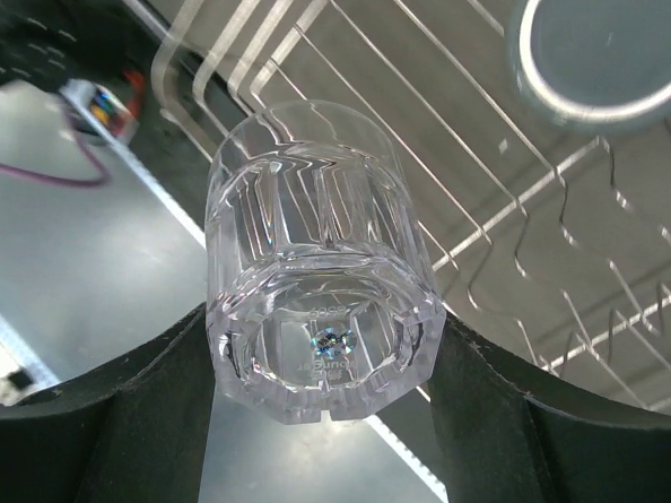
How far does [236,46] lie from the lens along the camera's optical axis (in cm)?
35.8

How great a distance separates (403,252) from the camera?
0.383 feet

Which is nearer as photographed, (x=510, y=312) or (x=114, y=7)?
(x=510, y=312)

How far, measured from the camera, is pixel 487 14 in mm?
281

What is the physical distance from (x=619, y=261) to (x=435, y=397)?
24.2 cm

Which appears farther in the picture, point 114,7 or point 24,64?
point 114,7

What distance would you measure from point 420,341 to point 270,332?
0.133ft

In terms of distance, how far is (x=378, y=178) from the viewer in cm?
13.5

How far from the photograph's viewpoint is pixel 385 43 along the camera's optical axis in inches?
12.23

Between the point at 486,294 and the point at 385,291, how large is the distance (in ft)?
0.818

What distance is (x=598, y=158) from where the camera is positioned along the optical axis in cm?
28.5

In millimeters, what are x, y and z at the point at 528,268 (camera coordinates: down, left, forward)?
(12, -141, 322)

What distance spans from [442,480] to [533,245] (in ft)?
0.784

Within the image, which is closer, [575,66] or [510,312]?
[575,66]

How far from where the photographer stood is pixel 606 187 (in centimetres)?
28.9

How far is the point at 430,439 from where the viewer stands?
397 mm

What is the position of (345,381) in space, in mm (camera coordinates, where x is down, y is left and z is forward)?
(37, -3, 127)
